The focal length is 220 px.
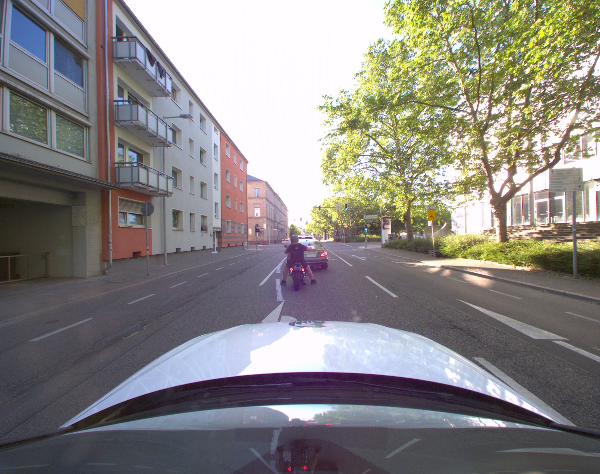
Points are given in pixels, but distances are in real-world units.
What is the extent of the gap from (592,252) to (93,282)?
17.3m

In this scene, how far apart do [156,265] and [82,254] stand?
4.12 metres

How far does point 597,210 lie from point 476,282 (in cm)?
1929

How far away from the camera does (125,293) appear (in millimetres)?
6835

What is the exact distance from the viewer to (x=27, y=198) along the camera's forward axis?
743 centimetres

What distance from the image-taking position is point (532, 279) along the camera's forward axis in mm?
7329

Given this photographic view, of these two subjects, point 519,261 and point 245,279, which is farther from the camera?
point 519,261

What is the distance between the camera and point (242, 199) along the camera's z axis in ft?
97.6

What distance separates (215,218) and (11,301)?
15.5m

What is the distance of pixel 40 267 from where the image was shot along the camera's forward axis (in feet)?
29.8

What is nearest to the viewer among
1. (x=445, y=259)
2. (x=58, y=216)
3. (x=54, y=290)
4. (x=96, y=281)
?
(x=54, y=290)

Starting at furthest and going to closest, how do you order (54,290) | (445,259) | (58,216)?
(445,259), (58,216), (54,290)

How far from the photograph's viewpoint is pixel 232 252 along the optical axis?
23.4 meters

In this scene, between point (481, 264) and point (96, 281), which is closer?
point (96, 281)

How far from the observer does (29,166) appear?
6352mm

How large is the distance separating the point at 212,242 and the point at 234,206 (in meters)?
7.42

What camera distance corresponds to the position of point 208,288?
7.28 metres

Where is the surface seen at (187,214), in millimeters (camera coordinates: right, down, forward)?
(-8321, -1477, 16028)

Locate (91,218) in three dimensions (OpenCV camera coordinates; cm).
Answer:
(-857, -70, 903)

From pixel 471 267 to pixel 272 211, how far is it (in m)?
51.5

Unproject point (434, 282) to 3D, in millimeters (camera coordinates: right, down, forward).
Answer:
(4304, 1514, 7393)

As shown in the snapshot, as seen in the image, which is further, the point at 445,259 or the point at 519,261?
the point at 445,259

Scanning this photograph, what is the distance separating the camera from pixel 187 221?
16001 millimetres
